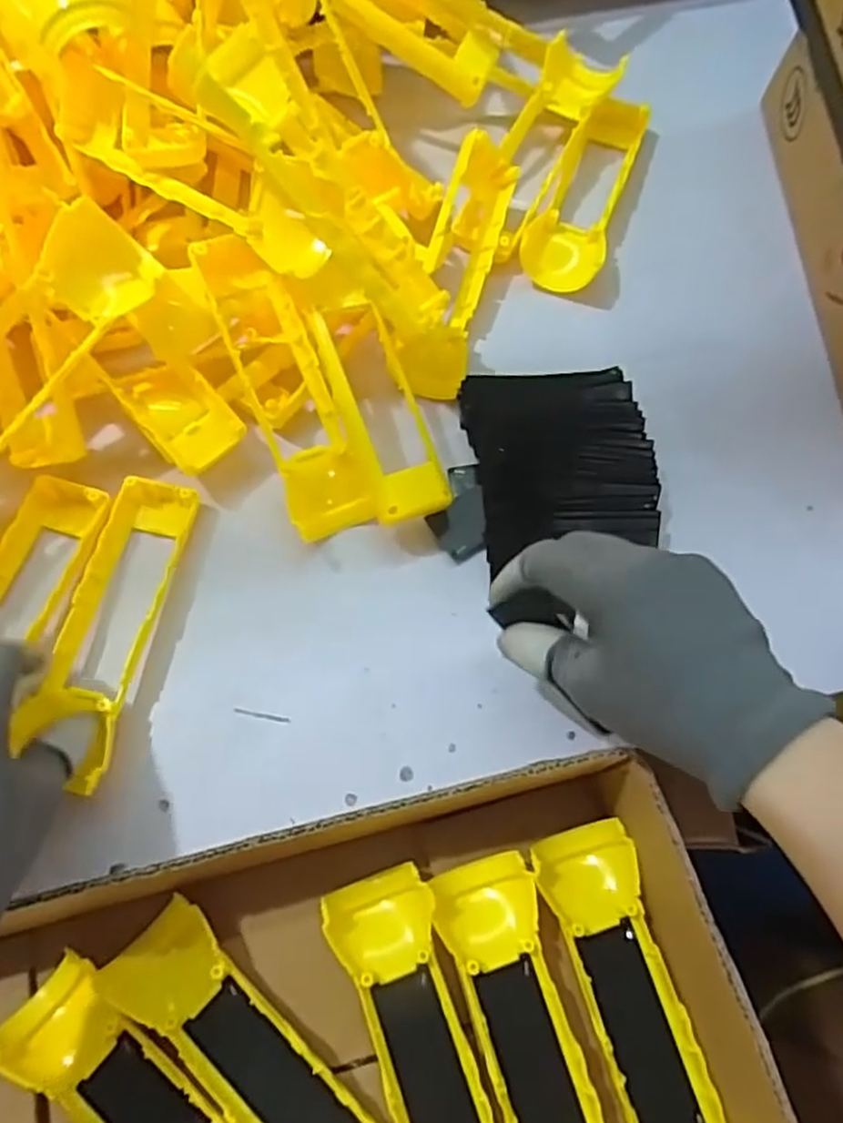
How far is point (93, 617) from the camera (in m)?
0.359
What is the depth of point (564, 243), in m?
0.465
